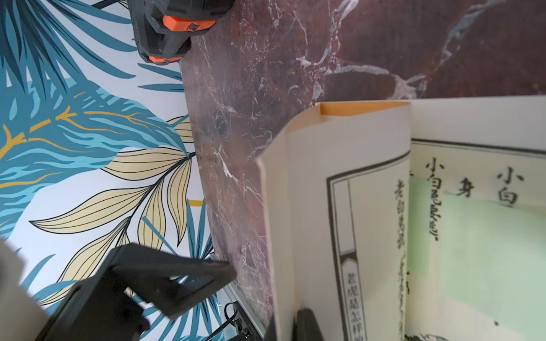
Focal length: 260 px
Which one is farther, camera-wise: the surface at (x=223, y=26) or the surface at (x=105, y=124)?
Answer: The surface at (x=105, y=124), by depth.
How far away does the surface at (x=472, y=87) sit from the point where this was shot (m)?
Answer: 0.10 m.
Which of the surface at (x=240, y=120) and the surface at (x=288, y=53) is the camera farther from?
Answer: The surface at (x=240, y=120), by depth.
How much more distant from the viewpoint is the surface at (x=94, y=41) than the surface at (x=180, y=294) (m)?
Answer: I'd say 0.38 m.
Distance of the surface at (x=288, y=53) relative to the surface at (x=105, y=124) (m)?
Answer: Around 0.55 m, point to point.
